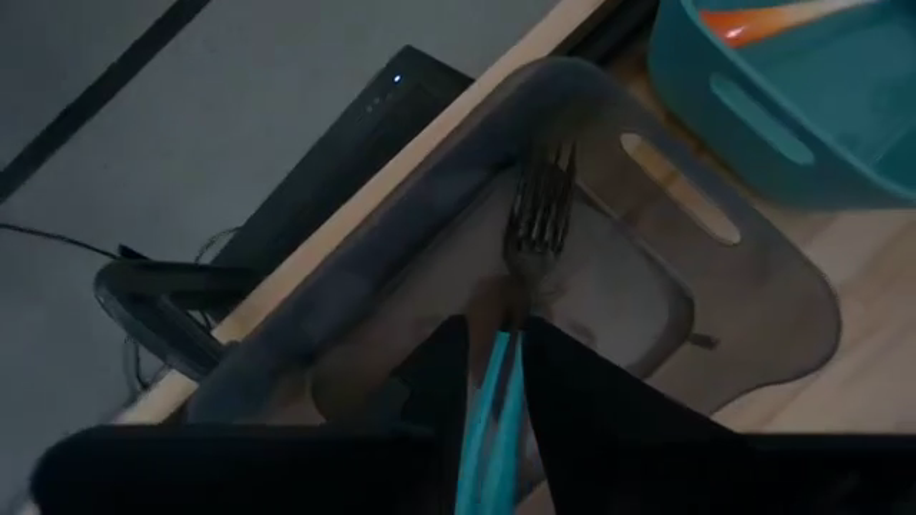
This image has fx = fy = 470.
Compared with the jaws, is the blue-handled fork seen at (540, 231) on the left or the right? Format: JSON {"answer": "right"}
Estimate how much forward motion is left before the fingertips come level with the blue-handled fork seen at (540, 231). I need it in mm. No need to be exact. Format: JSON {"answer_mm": 122}
